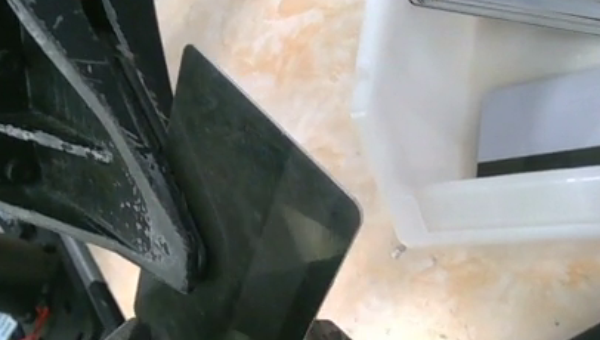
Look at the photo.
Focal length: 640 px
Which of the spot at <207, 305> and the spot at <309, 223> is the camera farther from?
the spot at <207, 305>
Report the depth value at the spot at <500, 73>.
approx. 31.5 centimeters
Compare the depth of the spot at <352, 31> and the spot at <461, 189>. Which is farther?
the spot at <352, 31>
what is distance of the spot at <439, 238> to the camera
approx. 26.8 centimeters
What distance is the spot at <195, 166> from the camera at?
approx. 13.6 centimeters
